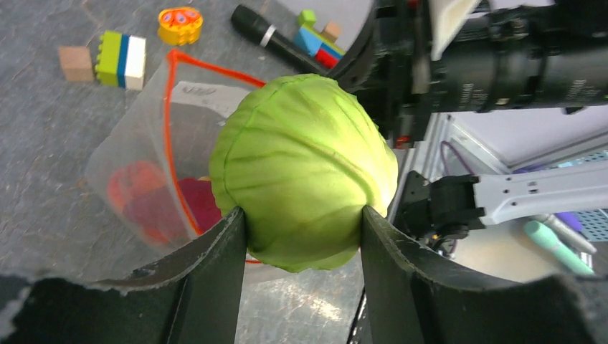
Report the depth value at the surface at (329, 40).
about 60.8cm
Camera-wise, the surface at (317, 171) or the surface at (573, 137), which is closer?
the surface at (317, 171)
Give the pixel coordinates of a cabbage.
(304, 172)
